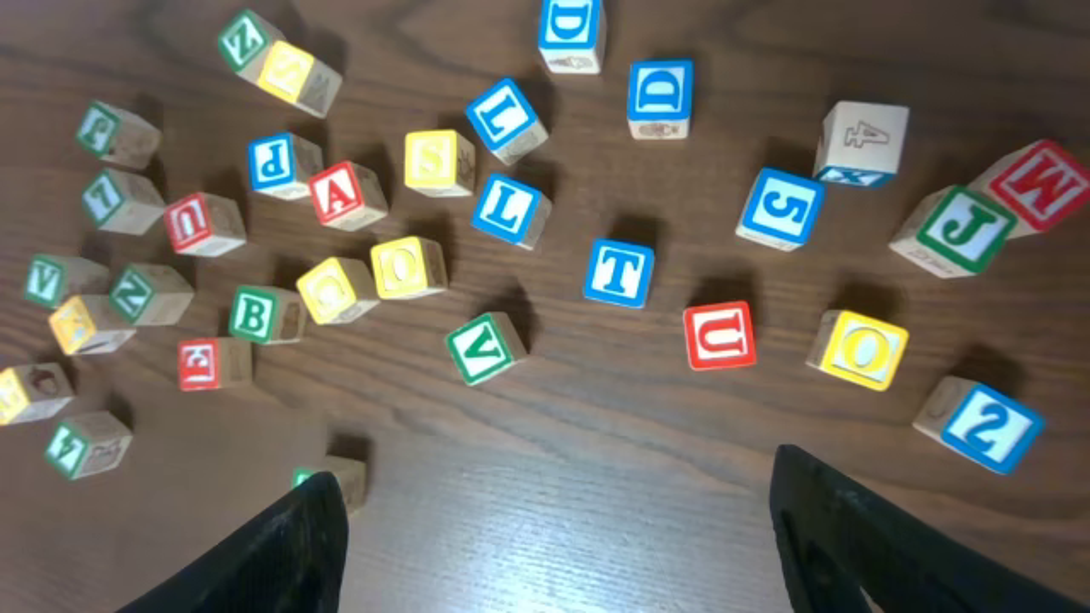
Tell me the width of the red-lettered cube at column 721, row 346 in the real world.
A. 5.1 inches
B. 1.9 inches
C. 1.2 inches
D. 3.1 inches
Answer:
C
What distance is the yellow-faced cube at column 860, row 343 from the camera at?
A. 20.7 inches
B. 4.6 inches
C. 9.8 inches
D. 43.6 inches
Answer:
C
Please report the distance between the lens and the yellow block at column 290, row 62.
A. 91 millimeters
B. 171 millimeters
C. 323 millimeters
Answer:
C
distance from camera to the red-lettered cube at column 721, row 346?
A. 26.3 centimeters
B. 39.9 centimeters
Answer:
A
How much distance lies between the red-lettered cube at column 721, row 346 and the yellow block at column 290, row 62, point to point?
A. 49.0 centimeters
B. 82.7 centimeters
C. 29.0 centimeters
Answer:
C
